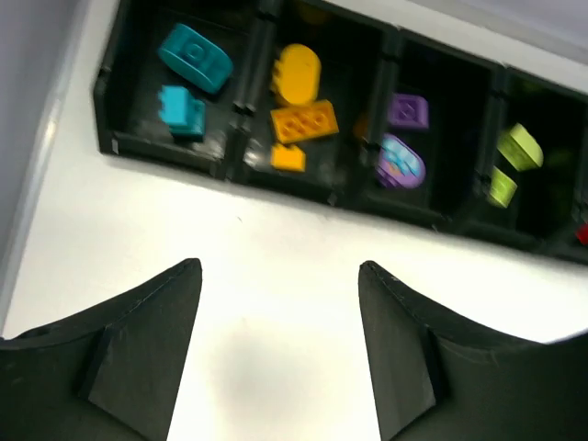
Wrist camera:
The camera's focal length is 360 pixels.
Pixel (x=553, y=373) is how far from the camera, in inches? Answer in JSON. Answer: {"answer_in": 1.6}
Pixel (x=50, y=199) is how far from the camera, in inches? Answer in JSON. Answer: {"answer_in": 13.6}
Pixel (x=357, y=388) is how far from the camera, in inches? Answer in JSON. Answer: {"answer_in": 15.5}
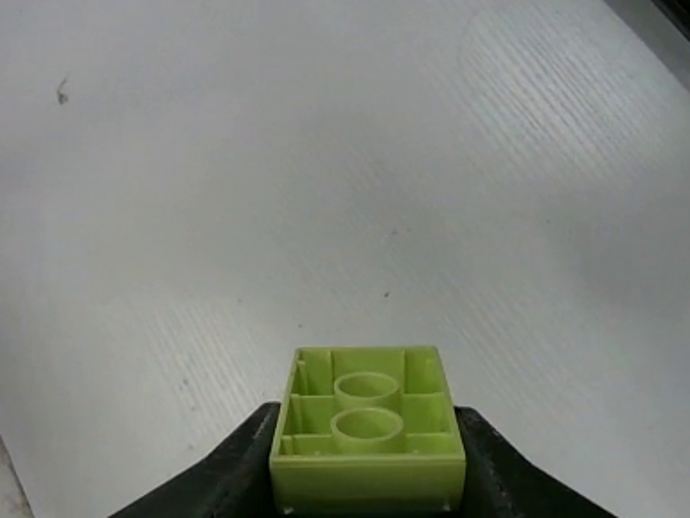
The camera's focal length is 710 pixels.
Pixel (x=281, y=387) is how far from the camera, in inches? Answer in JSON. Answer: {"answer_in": 14.4}
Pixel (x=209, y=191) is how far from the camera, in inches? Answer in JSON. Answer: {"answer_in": 16.3}
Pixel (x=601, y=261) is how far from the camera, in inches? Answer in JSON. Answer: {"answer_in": 12.9}
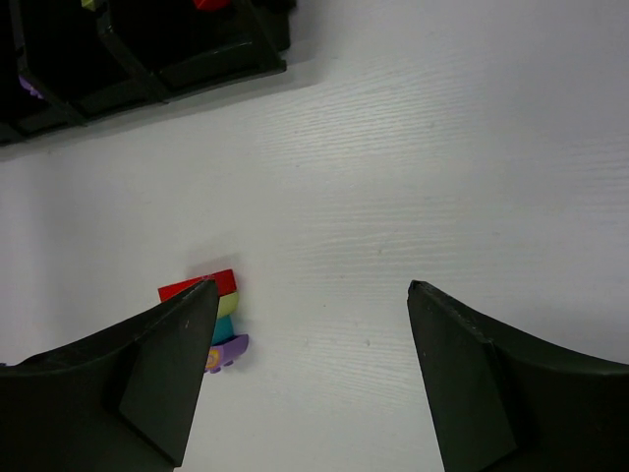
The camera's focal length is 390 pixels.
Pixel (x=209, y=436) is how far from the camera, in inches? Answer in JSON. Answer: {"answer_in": 14.7}
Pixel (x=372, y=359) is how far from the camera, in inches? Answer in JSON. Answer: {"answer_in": 11.1}
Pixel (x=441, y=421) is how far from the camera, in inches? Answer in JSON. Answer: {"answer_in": 4.4}
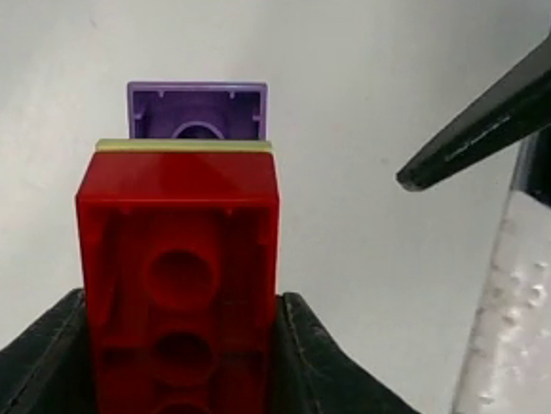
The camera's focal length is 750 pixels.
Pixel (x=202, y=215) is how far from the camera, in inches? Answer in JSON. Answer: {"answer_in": 4.5}
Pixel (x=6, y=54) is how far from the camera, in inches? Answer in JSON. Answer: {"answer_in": 15.2}
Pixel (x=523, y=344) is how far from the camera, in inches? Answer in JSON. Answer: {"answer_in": 19.1}
